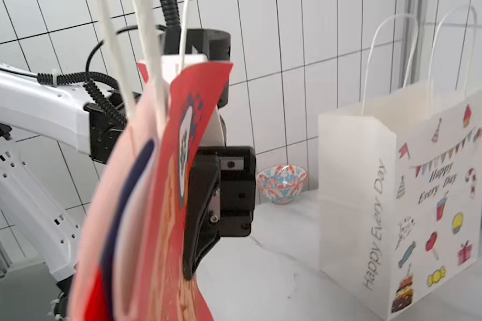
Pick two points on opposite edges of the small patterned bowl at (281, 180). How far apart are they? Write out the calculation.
Physical size: about 9.6 cm
Edge pixels: (282, 165), (282, 204)
Apparent size = 204 - 165 = 39 px
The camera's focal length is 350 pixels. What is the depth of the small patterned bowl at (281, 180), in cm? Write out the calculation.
Distance = focal length * physical size / apparent size = 350 * 9.6 / 39 = 86.2 cm
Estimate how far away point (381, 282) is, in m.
0.489
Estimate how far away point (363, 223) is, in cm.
48.9
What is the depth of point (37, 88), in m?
0.395
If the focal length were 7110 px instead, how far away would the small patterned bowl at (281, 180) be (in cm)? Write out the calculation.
Distance = focal length * physical size / apparent size = 7110 * 9.6 / 39 = 1750.2 cm
